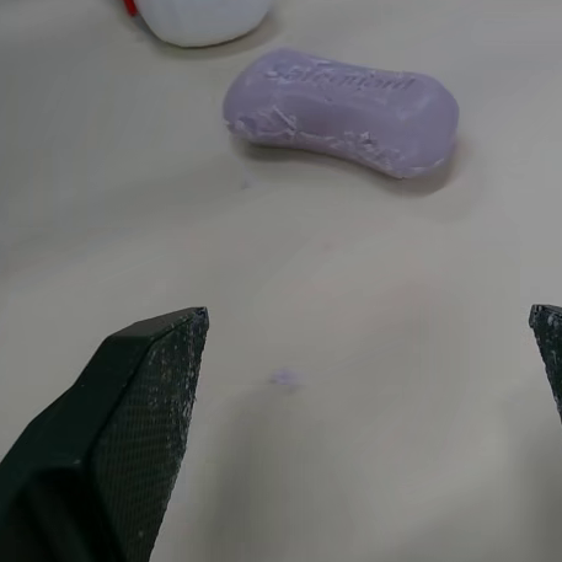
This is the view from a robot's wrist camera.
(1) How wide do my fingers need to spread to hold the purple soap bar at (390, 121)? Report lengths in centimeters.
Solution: approximately 3.2 cm
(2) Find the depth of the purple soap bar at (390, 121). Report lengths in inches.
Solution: approximately 6.1 in
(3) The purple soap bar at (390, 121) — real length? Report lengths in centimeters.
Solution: approximately 8.2 cm
